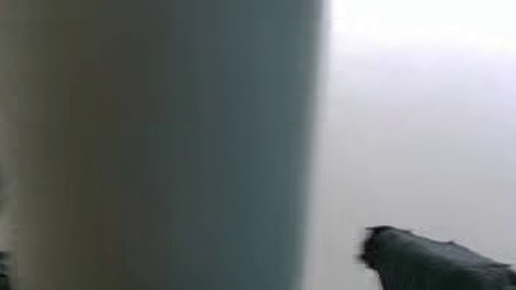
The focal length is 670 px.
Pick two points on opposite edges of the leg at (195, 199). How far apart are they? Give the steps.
True size ≈ 2.9 cm
Opposite edges: (8, 199), (306, 199)
Size in pixels = 306 − 8 = 298 px
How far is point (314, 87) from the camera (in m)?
0.063
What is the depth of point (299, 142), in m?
0.062
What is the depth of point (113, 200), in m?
0.058
